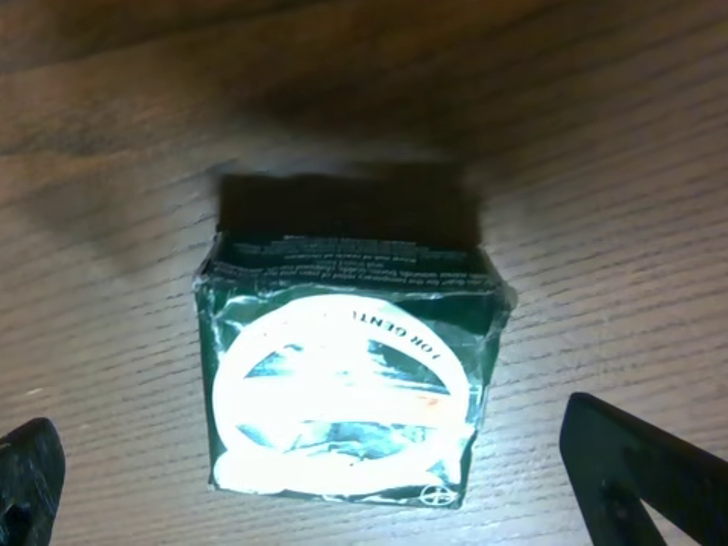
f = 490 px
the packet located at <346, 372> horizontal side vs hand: right
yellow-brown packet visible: 0
